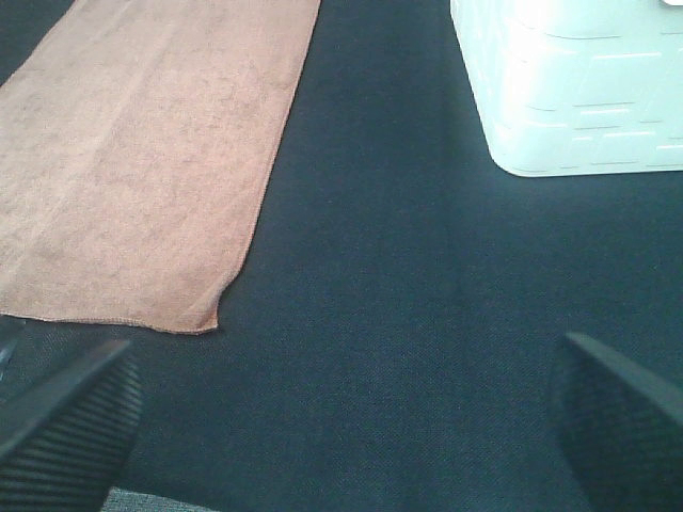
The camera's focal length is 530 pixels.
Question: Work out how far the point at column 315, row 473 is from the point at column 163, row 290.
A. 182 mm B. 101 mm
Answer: A

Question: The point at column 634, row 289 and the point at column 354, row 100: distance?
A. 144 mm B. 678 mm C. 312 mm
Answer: C

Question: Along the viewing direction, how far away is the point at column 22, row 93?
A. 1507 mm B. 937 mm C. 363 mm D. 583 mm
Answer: D

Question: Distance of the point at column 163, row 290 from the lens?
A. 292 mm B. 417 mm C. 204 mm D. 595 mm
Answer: B

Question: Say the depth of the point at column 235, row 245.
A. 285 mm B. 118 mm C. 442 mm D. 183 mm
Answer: C

